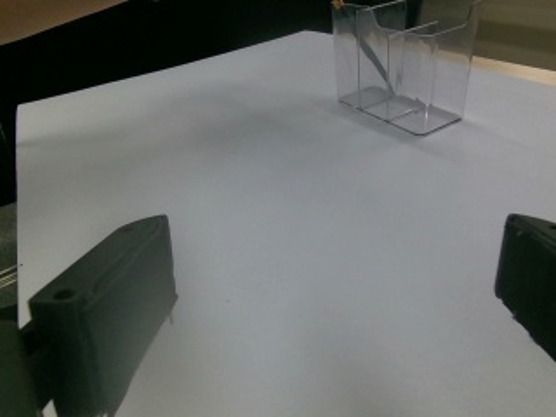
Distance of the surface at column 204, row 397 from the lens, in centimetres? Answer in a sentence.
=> The distance between the lens and the surface at column 204, row 397 is 16.9 centimetres.
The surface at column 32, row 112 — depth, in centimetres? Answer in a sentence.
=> Seen from the camera, the surface at column 32, row 112 lies at a depth of 52.8 centimetres.
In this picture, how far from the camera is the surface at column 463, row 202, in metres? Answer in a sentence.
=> In camera coordinates, the surface at column 463, row 202 has a depth of 0.246 metres.
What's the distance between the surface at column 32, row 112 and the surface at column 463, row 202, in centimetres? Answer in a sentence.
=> The real-world distance between the surface at column 32, row 112 and the surface at column 463, row 202 is approximately 55.0 centimetres.
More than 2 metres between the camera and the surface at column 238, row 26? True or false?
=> false
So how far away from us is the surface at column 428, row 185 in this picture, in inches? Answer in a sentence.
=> The range from the camera to the surface at column 428, row 185 is 10.5 inches.
